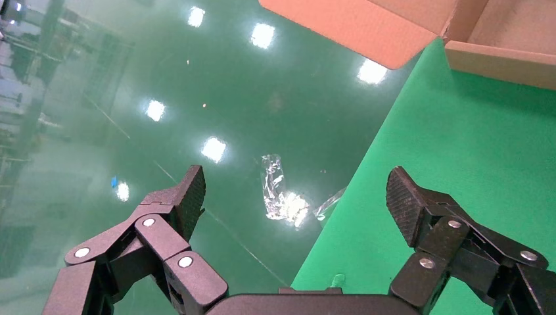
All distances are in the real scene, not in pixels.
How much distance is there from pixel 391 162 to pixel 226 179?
25.6 centimetres

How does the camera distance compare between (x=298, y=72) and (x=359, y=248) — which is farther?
(x=298, y=72)

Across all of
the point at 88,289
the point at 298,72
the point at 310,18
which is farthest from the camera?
the point at 298,72

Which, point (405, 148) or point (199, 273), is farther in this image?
point (405, 148)

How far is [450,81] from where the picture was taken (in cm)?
28.6

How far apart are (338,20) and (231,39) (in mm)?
327

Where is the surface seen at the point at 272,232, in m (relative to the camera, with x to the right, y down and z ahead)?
(-0.008, 0.102, 0.389)

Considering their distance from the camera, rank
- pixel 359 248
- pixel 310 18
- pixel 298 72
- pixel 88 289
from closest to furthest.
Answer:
1. pixel 88 289
2. pixel 310 18
3. pixel 359 248
4. pixel 298 72

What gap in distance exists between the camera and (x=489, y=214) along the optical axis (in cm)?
25.1

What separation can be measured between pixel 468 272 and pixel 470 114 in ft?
0.73

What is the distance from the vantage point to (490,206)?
25.2 centimetres

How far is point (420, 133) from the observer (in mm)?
296

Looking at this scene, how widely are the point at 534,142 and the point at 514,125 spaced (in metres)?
0.02

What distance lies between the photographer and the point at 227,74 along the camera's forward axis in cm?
50.4

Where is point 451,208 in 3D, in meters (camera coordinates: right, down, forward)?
(0.072, 0.021, 0.118)

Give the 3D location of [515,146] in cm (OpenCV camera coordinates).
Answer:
(20.8, -1.0, 24.8)

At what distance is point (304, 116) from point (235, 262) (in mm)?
234

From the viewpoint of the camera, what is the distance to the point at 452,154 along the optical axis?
10.85 inches

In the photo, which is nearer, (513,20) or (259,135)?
(513,20)

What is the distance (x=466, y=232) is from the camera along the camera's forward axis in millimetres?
98

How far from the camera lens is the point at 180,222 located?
0.12 metres

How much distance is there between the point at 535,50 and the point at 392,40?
5.39 inches

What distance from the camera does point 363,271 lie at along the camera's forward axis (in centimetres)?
30.7
